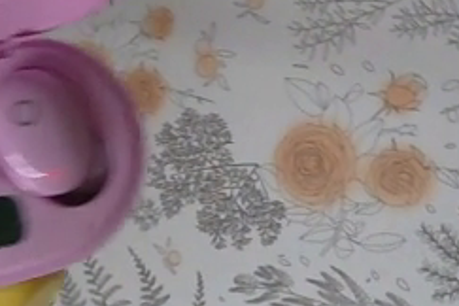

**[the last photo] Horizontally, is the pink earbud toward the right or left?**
Left

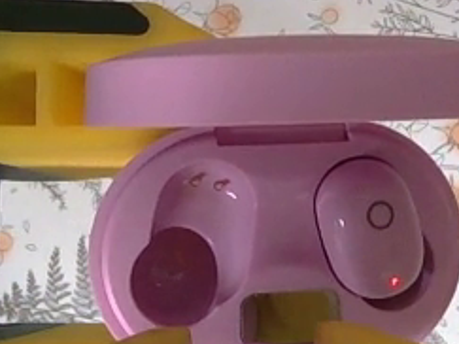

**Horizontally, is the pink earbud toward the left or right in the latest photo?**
Right

